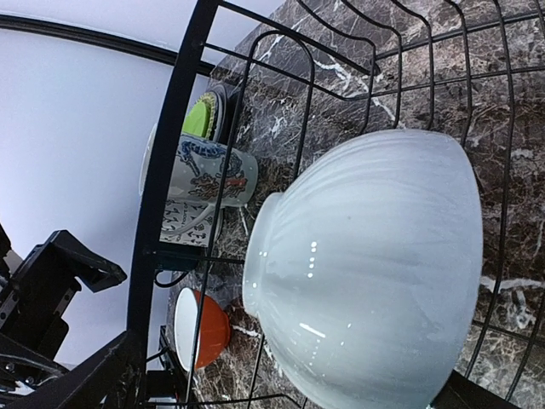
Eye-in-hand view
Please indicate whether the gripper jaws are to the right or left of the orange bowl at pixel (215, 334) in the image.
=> right
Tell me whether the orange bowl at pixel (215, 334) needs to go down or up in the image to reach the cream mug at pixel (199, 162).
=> up
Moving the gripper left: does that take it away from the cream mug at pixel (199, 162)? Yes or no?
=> no
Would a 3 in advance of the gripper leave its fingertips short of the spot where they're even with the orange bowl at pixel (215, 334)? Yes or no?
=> yes
